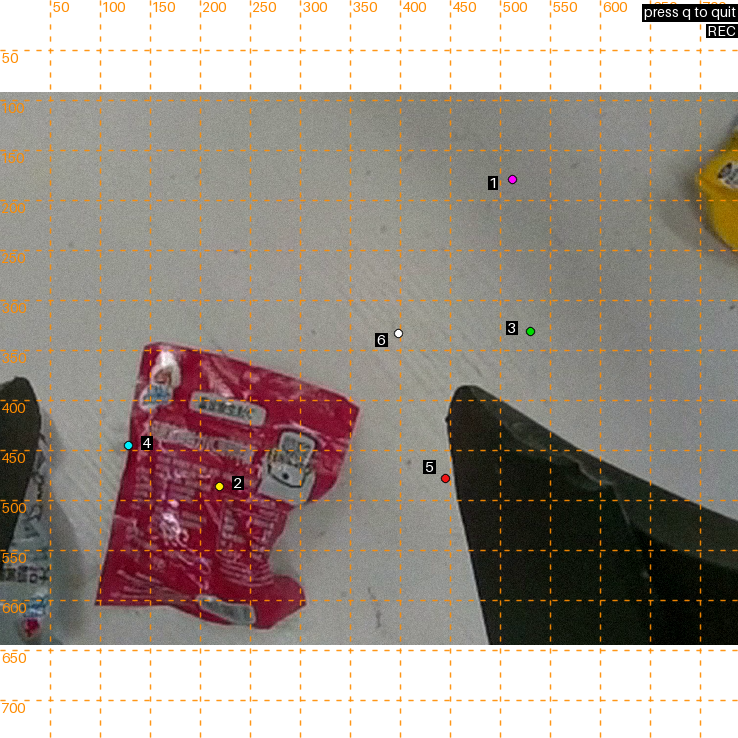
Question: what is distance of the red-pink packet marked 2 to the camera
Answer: 29.1 cm

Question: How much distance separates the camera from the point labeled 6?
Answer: 30.9 cm

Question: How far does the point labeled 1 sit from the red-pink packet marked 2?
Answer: 16.7 cm

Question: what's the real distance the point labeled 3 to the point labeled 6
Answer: 5.1 cm

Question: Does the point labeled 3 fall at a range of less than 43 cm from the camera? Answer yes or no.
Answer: yes

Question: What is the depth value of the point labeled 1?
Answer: 31.2 cm

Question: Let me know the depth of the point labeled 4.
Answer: 30.0 cm

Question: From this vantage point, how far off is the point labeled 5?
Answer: 30.9 cm

